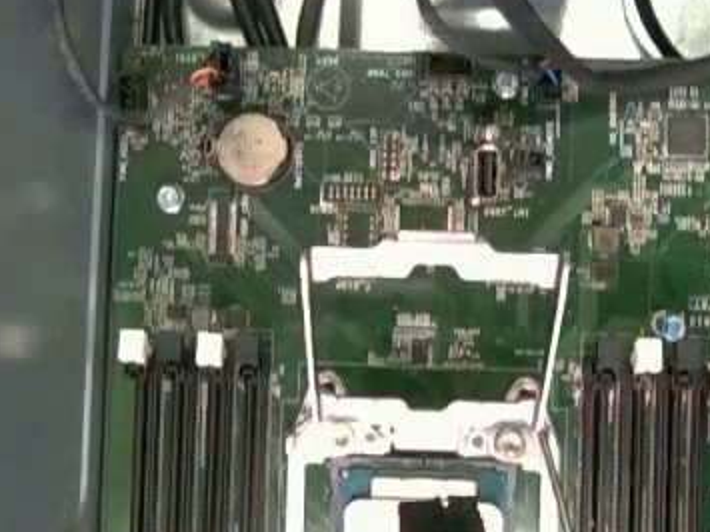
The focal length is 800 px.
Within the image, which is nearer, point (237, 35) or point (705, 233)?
point (705, 233)

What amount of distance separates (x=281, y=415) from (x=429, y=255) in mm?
61

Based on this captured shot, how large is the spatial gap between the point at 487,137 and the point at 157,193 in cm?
9.5

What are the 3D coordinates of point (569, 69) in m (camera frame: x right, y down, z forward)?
(0.053, -0.049, 0.192)

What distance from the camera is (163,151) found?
228 mm

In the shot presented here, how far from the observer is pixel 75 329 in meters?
0.215

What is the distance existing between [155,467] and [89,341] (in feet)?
0.129

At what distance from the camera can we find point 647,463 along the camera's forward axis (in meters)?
0.218

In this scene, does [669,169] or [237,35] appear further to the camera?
[237,35]

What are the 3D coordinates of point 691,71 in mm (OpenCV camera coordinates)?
(92, -53, 209)

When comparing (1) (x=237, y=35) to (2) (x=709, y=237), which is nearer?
(2) (x=709, y=237)

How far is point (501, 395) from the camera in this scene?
0.733ft

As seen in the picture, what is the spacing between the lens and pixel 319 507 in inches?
8.93

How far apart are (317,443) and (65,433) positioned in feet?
0.216

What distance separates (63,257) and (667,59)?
17.3cm

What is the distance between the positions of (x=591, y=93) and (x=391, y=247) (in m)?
0.072

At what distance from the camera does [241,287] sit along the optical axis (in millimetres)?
228

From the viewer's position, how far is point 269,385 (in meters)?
0.227

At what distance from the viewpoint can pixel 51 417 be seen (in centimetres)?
20.3

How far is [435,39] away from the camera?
0.766 ft

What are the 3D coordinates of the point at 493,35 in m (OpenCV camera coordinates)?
(0.041, -0.069, 0.231)
